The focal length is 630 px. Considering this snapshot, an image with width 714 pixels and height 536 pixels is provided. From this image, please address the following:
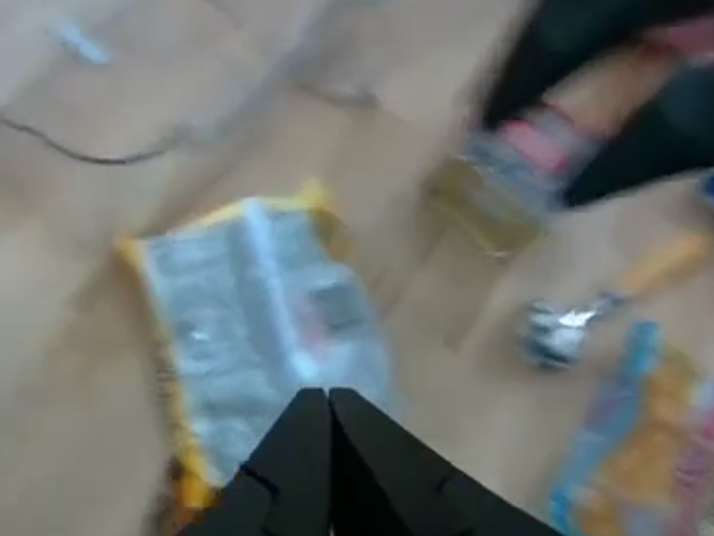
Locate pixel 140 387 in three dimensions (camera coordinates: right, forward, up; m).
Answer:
(-0.103, 0.284, -0.057)

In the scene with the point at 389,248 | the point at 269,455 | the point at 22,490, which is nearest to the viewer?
the point at 269,455

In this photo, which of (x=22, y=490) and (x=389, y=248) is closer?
(x=22, y=490)

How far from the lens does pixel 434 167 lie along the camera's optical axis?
0.398 meters

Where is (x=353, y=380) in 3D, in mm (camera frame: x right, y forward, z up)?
(-2, 281, -50)

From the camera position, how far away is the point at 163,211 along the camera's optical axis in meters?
0.322

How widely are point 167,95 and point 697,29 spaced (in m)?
0.387

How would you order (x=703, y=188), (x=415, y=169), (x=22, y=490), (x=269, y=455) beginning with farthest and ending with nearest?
(x=703, y=188)
(x=415, y=169)
(x=22, y=490)
(x=269, y=455)

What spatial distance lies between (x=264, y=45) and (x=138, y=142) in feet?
0.351

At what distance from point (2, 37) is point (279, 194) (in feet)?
0.571

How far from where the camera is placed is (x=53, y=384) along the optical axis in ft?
0.887

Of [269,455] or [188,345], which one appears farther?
[188,345]

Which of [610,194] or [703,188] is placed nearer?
[610,194]

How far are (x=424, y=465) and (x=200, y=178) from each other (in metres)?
0.287

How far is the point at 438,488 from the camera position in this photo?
70 mm

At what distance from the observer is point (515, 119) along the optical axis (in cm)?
22.1

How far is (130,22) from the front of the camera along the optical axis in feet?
1.176

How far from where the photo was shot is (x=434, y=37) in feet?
1.447

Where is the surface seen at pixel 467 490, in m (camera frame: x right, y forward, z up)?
(0.012, 0.070, -0.025)

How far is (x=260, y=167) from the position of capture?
1.161ft

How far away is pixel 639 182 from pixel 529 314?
0.134 m

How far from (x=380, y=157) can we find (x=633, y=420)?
19.9cm

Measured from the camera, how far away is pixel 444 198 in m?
0.377
